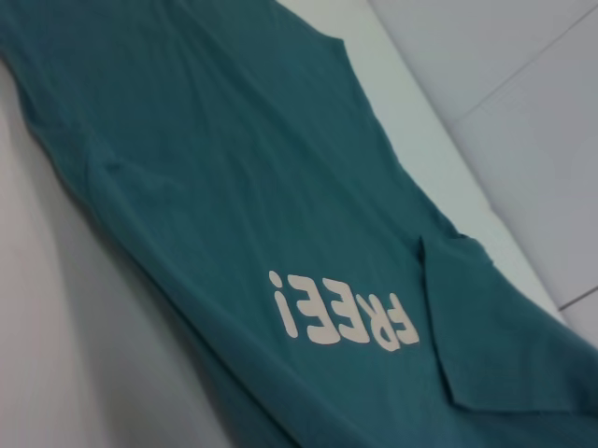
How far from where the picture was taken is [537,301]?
81.9cm

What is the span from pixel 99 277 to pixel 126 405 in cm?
6.5

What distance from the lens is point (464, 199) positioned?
865mm

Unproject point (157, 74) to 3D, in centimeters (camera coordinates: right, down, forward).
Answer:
(-9.9, -11.3, 41.9)

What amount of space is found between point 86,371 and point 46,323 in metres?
0.027

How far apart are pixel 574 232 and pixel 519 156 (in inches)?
6.25

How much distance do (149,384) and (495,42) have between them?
964 millimetres

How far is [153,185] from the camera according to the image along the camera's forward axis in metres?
0.340

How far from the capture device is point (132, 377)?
0.847 ft

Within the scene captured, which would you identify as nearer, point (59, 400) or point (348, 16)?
point (59, 400)

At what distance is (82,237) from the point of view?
287 mm

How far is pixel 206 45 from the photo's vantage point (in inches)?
19.54

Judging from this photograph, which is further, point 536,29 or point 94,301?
point 536,29

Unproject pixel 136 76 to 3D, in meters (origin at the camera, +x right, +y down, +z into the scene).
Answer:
(-0.109, -0.106, 0.401)

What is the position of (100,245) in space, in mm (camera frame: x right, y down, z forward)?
(-98, 9, 291)

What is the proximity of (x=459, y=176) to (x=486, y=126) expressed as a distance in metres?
0.150

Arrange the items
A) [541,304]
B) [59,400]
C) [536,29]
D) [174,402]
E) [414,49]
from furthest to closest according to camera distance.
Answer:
[414,49], [536,29], [541,304], [174,402], [59,400]

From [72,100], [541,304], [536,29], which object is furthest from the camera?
[536,29]

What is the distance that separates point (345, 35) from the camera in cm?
92.3

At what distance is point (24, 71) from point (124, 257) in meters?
0.123

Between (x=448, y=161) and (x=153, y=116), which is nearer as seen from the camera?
(x=153, y=116)

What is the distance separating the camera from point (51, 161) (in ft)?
1.002

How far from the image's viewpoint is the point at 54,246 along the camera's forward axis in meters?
0.274
